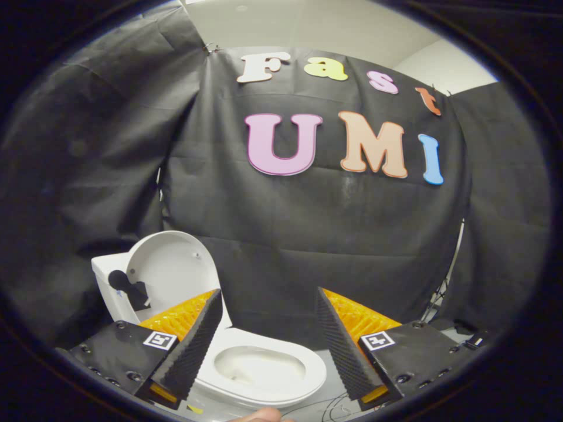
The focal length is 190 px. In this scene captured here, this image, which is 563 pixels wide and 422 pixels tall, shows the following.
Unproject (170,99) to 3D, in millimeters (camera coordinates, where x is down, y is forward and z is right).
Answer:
(-565, 595, -476)

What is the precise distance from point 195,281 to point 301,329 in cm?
57.8

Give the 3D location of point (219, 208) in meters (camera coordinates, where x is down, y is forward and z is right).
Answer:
(-0.014, 0.750, -0.250)

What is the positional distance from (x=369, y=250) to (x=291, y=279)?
34.1 cm

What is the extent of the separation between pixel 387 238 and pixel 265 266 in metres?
0.517

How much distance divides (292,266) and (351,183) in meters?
0.440

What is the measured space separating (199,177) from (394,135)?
0.880 m

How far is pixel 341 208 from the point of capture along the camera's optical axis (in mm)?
715

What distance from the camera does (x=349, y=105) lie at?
2.287 ft

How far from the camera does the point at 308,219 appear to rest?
72.2cm

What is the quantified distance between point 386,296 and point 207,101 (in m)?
1.350

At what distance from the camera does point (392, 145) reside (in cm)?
68.9

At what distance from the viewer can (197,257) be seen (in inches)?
19.93

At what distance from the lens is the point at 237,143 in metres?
0.750

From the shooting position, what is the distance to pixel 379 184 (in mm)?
704

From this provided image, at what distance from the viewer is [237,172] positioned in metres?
0.748

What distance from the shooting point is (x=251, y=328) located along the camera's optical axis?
749mm

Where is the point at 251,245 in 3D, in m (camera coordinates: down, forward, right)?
(0.154, 0.739, -0.119)
